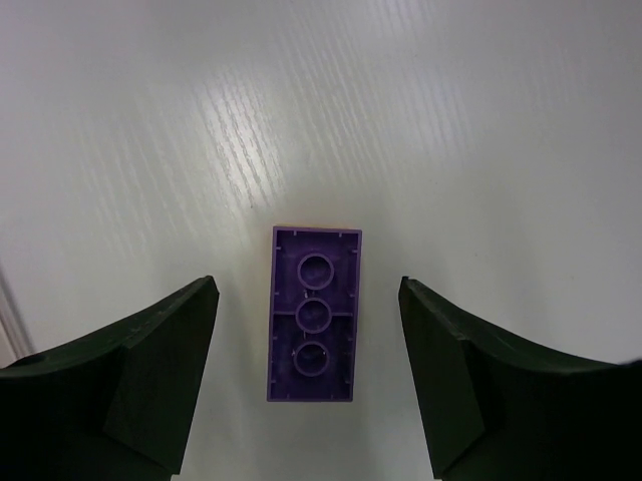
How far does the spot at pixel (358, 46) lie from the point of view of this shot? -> 17.7 centimetres.
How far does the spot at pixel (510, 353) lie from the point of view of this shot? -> 7.8 centimetres.
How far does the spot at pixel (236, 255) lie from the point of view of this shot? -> 17.9 centimetres.
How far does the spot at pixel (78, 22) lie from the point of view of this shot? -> 16.6 centimetres.
